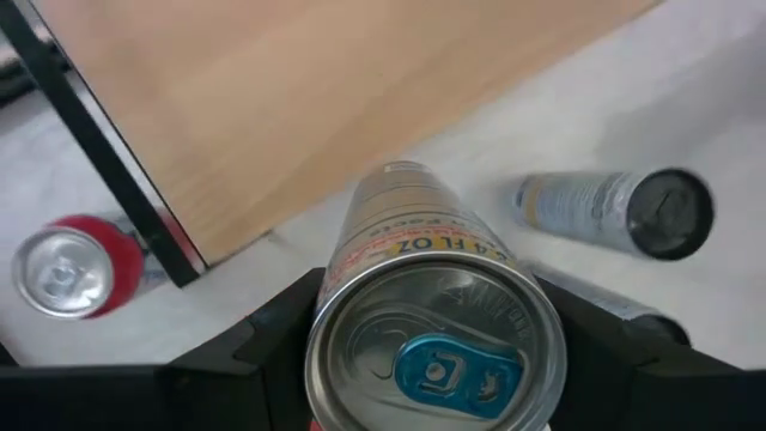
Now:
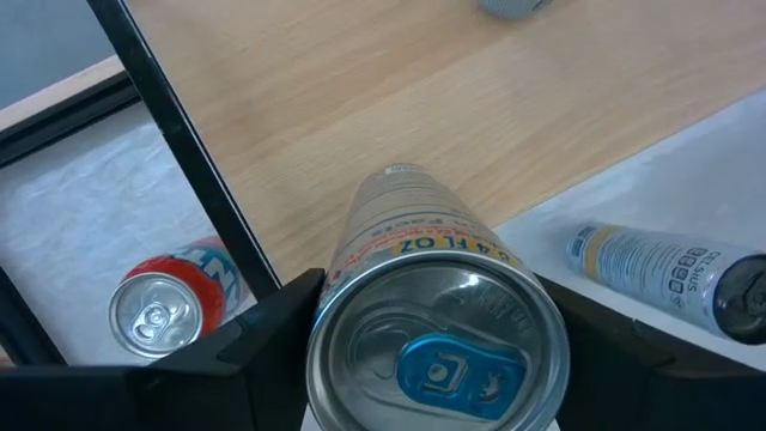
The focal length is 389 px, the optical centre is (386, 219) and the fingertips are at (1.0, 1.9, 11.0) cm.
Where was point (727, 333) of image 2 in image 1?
[647, 253]
